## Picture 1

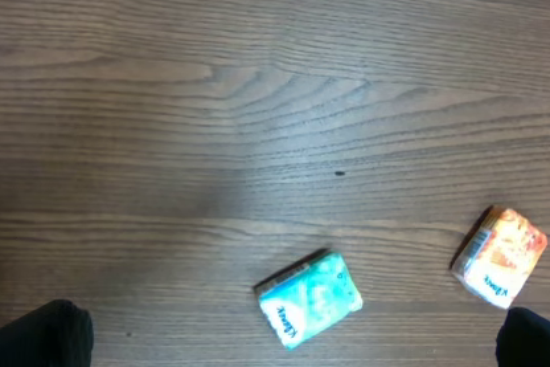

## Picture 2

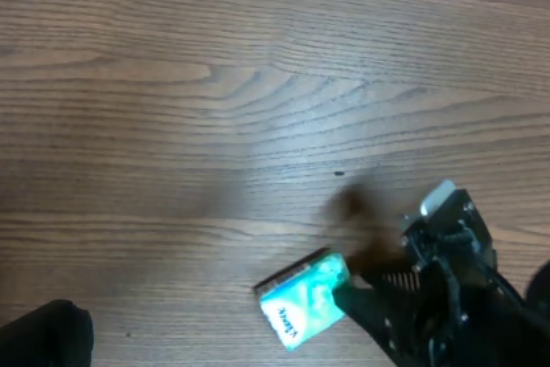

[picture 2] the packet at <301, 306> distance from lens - 34.0 cm.
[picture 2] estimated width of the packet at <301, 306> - 7.4 cm.
